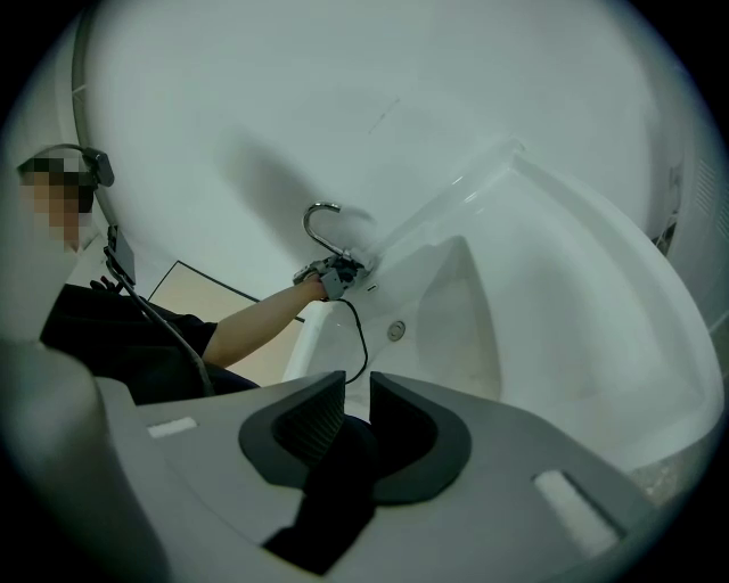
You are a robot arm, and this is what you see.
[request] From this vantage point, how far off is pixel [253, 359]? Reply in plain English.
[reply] The estimated depth of pixel [253, 359] from the camera is 89.8 centimetres.
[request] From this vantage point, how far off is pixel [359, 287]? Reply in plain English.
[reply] The estimated depth of pixel [359, 287] from the camera is 55.8 centimetres.
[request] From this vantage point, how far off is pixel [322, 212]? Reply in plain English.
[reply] The estimated depth of pixel [322, 212] from the camera is 48.2 centimetres.
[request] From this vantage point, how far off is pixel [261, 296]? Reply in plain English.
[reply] The estimated depth of pixel [261, 296] from the camera is 99.8 centimetres.
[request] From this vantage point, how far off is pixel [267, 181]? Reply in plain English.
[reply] The estimated depth of pixel [267, 181] from the camera is 41.8 centimetres.
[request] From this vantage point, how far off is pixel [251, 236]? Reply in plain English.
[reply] The estimated depth of pixel [251, 236] from the camera is 60.1 centimetres.
